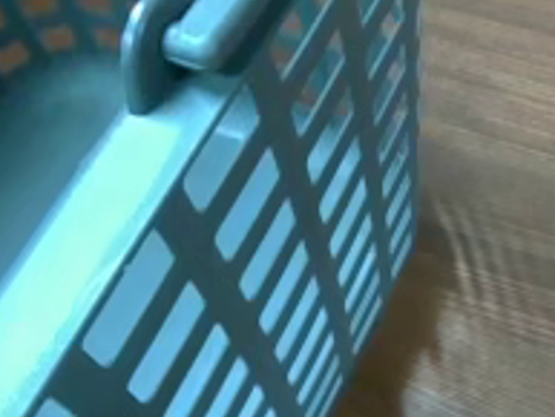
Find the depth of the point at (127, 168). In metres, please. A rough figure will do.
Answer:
I'd say 0.15 metres.
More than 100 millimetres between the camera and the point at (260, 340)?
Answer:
Yes.
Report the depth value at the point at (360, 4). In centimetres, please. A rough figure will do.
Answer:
It's roughly 24 centimetres from the lens.
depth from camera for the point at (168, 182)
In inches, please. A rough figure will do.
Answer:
About 6 inches.
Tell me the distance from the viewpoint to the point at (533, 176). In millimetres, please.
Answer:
That's 442 millimetres.
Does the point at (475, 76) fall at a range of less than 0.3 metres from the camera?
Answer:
No.
